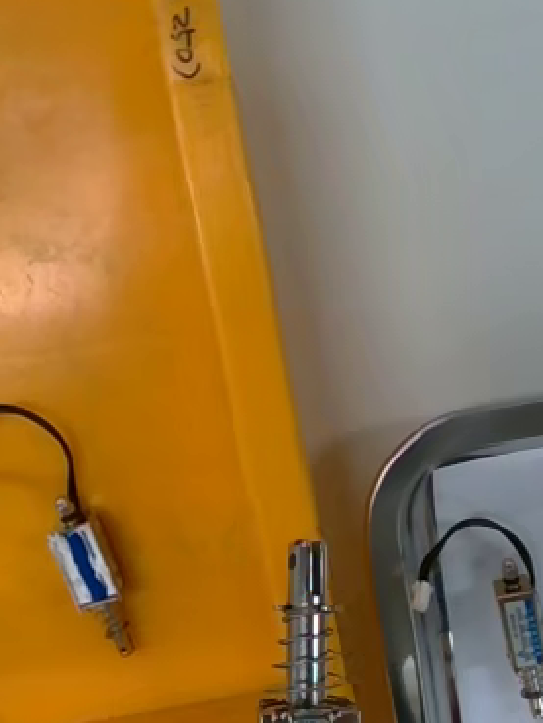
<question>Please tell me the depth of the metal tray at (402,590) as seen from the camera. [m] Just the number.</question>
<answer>0.242</answer>
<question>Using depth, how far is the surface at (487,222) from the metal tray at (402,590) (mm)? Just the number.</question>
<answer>127</answer>
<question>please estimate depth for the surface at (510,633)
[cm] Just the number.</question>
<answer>25.8</answer>
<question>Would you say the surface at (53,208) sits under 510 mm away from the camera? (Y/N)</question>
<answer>Y</answer>
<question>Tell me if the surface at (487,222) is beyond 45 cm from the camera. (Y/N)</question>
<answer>N</answer>
